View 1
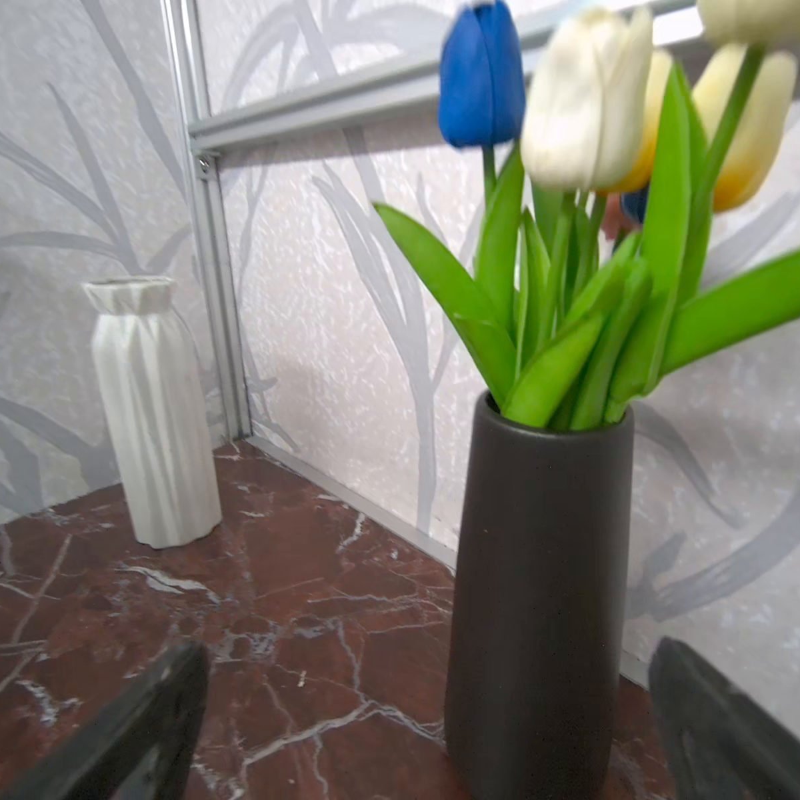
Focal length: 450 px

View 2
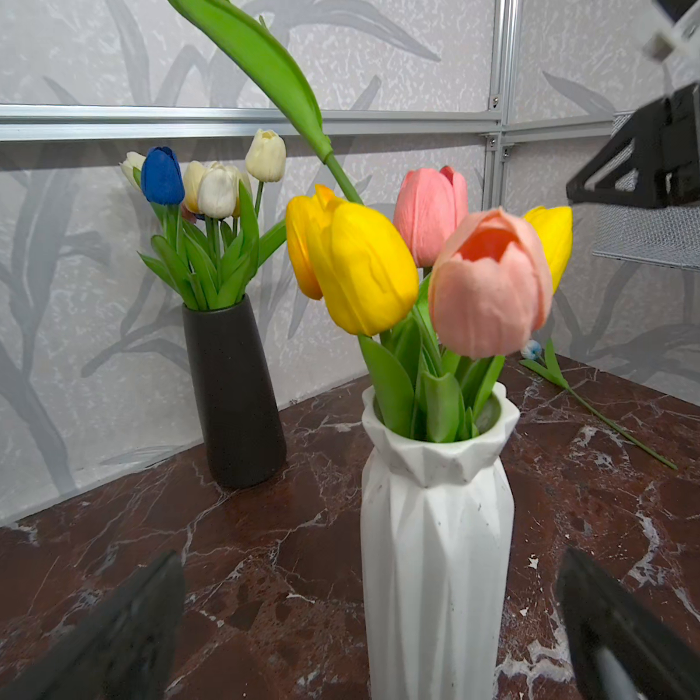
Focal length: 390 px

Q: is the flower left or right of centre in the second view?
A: Right.
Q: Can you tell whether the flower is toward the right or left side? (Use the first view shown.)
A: Right.
